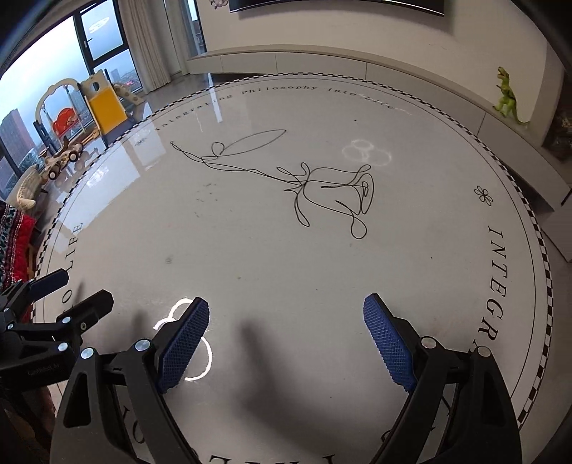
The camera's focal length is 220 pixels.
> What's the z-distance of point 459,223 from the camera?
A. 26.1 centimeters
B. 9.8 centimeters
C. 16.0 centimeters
C.
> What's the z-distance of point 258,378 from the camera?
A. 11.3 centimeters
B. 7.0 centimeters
A.
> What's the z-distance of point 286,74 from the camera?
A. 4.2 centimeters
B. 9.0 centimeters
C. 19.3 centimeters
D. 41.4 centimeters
D.
